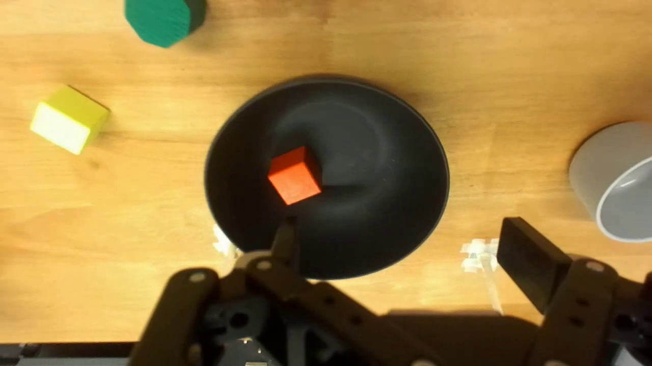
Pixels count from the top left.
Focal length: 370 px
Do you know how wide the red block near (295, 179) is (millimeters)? 31 mm
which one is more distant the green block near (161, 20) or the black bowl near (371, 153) The black bowl
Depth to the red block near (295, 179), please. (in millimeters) 283 mm
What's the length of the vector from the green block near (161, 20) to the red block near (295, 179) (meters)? 0.134 m
